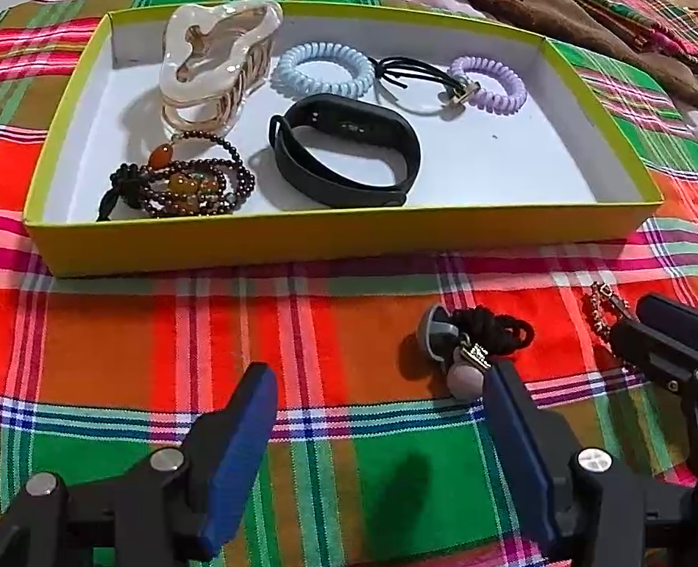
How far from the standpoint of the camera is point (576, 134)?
0.24 m

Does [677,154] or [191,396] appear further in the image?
[677,154]

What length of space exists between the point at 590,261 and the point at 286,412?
15.9 centimetres

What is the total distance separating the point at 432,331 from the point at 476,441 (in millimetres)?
42

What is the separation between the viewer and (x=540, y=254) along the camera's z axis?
7.63 inches

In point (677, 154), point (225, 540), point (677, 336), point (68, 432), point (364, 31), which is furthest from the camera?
point (677, 154)

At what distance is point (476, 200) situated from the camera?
20.1 cm

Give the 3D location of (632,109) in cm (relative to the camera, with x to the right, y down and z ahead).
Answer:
(23.1, -14.0, 29.6)

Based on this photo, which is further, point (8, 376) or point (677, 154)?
point (677, 154)

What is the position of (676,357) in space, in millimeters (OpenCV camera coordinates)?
(126, 31, 141)

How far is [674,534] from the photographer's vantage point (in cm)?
6.0

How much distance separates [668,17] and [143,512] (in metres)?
1.06

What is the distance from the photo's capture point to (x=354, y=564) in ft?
0.39

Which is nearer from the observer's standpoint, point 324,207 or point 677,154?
point 324,207

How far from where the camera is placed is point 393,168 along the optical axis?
20.1 centimetres

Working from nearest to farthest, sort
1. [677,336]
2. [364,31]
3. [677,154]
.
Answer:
1. [677,336]
2. [364,31]
3. [677,154]

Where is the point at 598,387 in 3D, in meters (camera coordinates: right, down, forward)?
(0.102, 0.045, 0.163)

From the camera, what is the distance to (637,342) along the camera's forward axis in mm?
157

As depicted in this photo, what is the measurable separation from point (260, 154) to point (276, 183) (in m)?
0.02

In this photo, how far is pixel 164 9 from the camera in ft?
0.65

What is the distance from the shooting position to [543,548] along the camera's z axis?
66 mm

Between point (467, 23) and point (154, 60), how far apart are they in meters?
0.19

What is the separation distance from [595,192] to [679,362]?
0.12 meters
